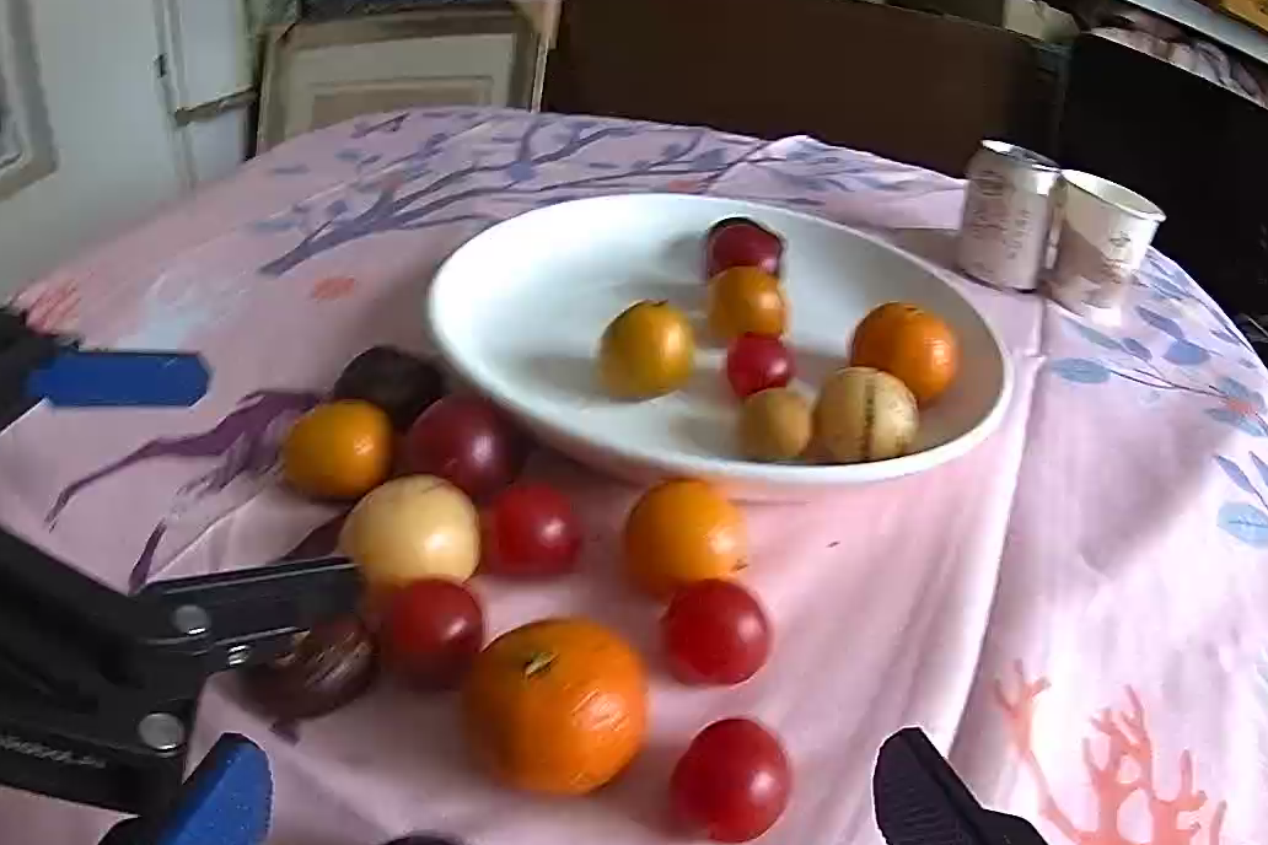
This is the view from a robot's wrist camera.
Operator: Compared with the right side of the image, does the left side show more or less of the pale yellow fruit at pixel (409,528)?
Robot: More
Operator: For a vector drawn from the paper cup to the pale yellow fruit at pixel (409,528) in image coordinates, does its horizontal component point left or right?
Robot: Left
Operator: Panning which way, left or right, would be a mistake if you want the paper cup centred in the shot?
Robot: Left
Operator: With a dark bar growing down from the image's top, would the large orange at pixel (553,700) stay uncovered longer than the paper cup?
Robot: Yes
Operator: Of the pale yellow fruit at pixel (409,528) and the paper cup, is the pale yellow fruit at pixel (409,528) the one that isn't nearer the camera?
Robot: No
